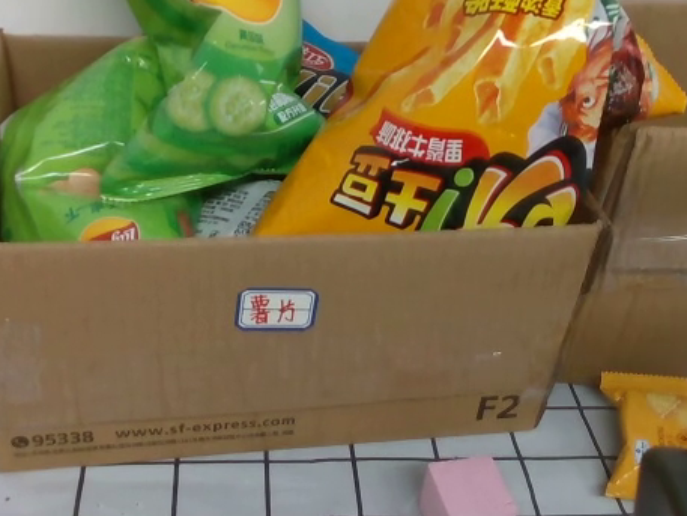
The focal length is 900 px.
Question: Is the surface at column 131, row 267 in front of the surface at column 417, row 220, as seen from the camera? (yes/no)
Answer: yes

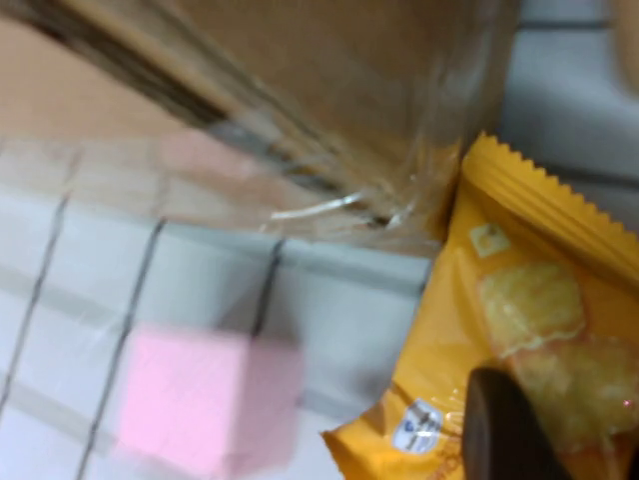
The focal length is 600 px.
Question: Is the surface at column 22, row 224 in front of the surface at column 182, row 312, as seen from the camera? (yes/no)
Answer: no

